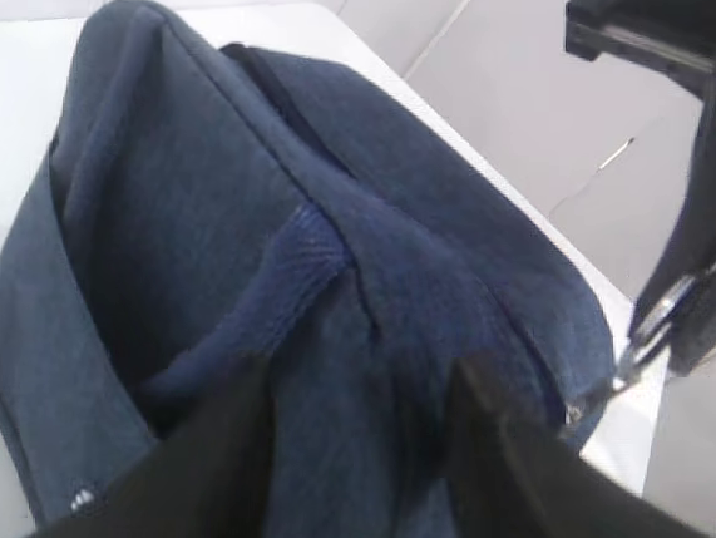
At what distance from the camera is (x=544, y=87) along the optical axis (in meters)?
1.125

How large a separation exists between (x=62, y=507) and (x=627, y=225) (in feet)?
3.760

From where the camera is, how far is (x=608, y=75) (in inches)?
42.04

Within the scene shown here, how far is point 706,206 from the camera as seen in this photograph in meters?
0.138

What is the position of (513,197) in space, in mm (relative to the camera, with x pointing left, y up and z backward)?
(-185, 85, -735)

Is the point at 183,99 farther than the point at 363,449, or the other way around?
the point at 183,99

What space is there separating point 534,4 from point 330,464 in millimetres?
1114

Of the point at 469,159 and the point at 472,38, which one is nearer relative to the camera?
the point at 469,159

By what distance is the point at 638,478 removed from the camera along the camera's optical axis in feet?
1.760

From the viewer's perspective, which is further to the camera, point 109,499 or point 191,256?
point 191,256

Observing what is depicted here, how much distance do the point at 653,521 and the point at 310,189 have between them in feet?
0.302

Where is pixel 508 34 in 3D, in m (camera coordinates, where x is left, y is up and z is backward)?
(-0.274, 0.428, -1.114)

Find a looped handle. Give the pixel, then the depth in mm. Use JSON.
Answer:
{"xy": [287, 271], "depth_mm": 130}

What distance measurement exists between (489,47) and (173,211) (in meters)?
1.093

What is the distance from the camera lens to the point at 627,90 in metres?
1.066

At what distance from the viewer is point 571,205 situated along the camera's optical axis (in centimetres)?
120.4

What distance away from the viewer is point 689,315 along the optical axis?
0.144 meters

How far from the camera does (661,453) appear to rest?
1302 millimetres
